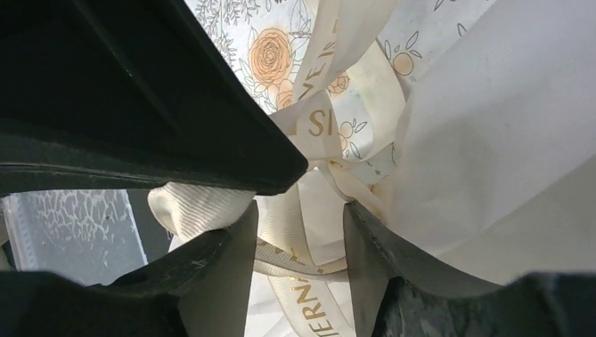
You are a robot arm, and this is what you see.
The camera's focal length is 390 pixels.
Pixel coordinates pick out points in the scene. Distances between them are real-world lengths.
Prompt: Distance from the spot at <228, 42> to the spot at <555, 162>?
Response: about 9.5 inches

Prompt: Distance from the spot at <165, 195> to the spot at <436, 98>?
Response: about 3.6 inches

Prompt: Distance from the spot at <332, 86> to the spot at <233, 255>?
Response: about 6.3 inches

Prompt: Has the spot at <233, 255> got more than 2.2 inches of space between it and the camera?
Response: yes

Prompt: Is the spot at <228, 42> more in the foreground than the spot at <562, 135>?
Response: no

